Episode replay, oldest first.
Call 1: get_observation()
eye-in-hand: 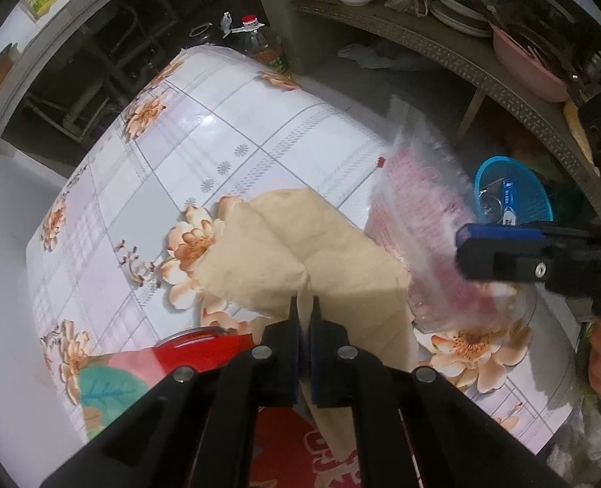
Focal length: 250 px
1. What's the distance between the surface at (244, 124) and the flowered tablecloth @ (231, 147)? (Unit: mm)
30
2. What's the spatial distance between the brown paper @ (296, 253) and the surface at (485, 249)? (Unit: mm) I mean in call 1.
97
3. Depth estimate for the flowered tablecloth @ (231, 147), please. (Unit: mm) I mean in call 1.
234
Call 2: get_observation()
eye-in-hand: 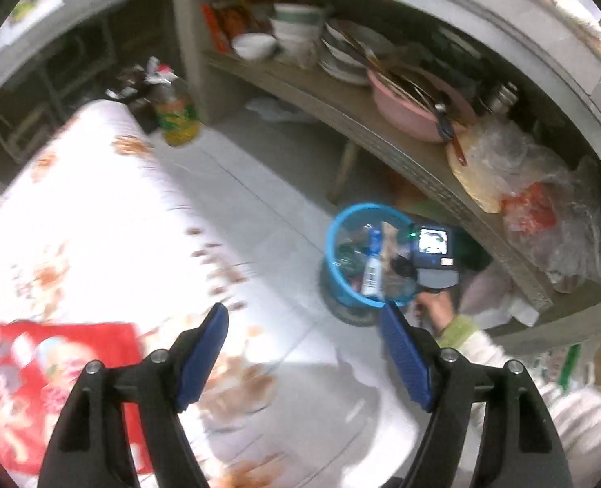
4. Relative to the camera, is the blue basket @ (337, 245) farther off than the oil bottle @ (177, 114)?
No
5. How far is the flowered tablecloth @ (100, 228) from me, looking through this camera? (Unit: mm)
224
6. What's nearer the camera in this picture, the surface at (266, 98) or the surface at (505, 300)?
surface at (505, 300)
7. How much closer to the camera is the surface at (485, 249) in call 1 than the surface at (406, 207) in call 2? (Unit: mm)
612
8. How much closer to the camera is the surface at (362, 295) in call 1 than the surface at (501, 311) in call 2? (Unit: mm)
397
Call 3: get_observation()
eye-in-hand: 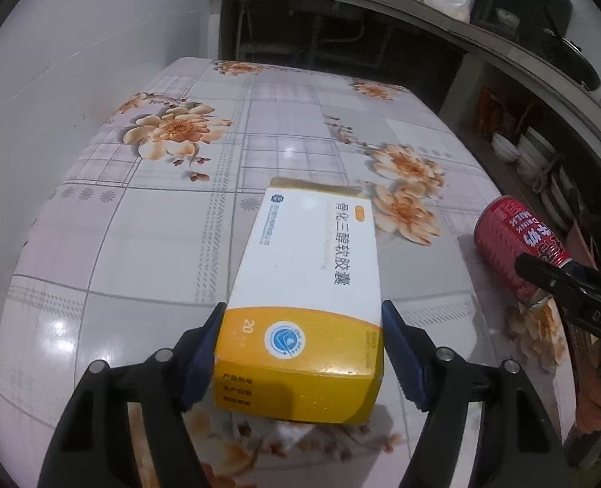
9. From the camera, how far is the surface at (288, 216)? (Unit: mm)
140
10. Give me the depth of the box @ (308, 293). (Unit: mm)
109
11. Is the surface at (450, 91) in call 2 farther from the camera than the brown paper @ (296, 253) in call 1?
Yes
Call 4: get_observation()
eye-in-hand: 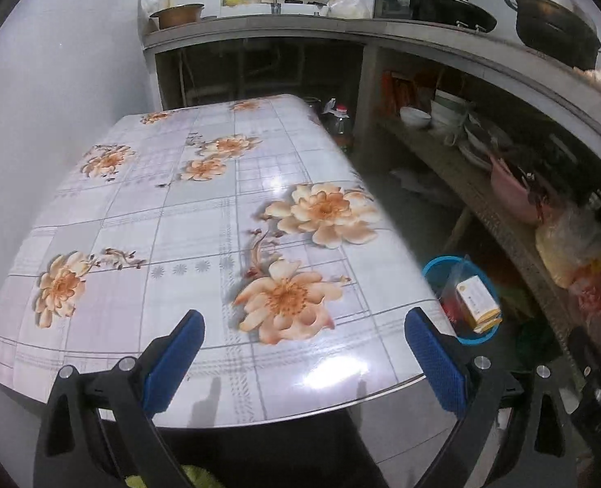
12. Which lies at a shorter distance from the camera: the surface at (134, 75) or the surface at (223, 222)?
surface at (223, 222)
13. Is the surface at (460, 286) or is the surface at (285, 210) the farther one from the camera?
surface at (460, 286)
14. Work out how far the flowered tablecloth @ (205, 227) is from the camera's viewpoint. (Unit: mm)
264
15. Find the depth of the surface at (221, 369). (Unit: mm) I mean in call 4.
162
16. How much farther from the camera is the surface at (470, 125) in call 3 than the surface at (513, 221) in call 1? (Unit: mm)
330
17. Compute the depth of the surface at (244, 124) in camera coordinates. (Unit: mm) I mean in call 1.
239
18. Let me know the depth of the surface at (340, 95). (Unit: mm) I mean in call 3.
364
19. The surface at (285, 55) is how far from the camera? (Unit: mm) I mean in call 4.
1106
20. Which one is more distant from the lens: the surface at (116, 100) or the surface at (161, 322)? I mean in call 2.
surface at (116, 100)
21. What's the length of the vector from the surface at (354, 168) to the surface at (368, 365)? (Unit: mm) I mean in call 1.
168
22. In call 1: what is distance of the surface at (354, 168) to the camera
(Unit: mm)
202
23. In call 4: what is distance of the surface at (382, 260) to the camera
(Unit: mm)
236
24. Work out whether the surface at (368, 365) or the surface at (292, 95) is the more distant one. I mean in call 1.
surface at (292, 95)
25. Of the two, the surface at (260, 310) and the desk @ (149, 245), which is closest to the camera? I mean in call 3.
surface at (260, 310)
